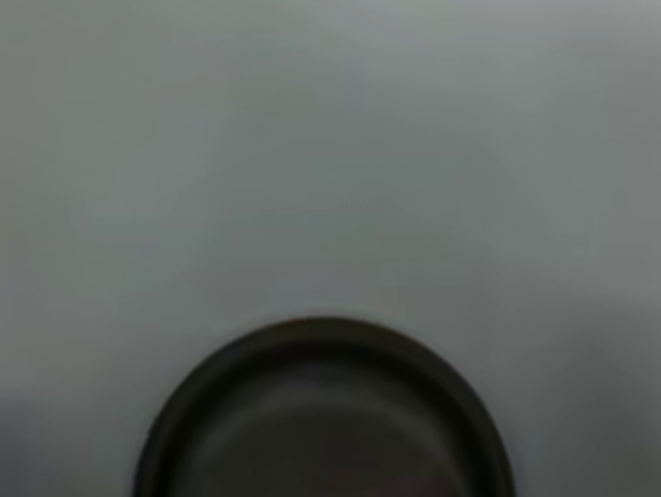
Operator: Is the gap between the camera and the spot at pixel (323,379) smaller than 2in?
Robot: no
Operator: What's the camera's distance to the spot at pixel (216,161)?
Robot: approximately 5.3in
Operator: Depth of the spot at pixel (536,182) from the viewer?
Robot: approximately 5.3in
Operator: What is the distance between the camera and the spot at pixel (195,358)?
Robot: approximately 5.3in
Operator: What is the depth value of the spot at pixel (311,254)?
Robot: approximately 5.3in
